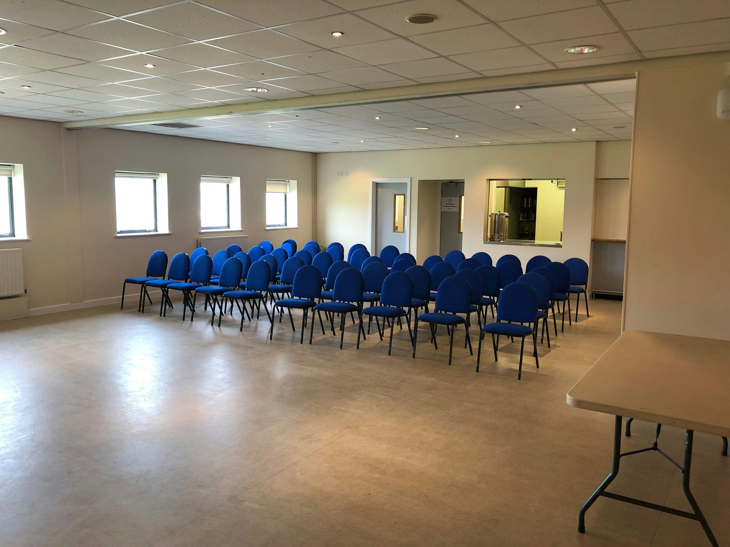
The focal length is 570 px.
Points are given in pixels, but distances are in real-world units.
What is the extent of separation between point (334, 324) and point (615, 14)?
232 inches

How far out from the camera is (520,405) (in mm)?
5328

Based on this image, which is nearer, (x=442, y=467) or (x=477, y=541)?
(x=477, y=541)

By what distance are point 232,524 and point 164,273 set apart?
7.19 meters

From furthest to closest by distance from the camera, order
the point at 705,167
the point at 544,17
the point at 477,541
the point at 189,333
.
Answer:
the point at 189,333 → the point at 705,167 → the point at 544,17 → the point at 477,541

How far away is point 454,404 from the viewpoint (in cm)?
533

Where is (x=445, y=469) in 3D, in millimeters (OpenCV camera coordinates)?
(561, 1369, 4000)

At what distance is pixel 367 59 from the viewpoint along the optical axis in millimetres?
5211

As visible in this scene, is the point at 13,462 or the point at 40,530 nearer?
the point at 40,530

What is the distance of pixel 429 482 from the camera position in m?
3.81

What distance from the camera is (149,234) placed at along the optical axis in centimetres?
1096

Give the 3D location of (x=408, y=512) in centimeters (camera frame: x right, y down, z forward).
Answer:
(26, 143, 343)

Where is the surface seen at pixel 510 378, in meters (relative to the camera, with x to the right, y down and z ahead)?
(1.56, 1.13, 6.16)

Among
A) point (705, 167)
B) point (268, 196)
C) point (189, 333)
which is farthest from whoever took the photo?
point (268, 196)

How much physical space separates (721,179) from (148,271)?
27.8 feet

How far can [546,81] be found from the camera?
18.2ft

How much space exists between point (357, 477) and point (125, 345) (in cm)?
465

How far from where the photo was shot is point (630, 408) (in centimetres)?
272

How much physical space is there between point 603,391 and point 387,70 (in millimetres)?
3848

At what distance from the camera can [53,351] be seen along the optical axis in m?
7.03

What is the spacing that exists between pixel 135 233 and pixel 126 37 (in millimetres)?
6816

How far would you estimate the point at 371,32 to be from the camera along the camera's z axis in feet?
14.5
